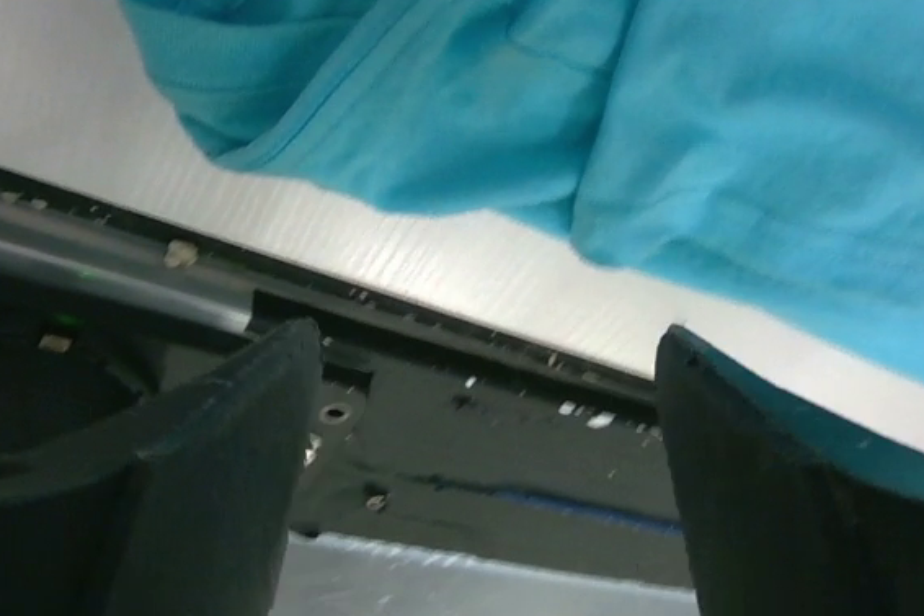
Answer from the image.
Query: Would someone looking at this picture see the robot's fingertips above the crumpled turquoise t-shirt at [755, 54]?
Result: No.
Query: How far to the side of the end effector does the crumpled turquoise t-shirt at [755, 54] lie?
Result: My estimate is 2.6 in right.
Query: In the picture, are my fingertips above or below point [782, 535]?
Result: In the picture, the fingertips are above point [782, 535].
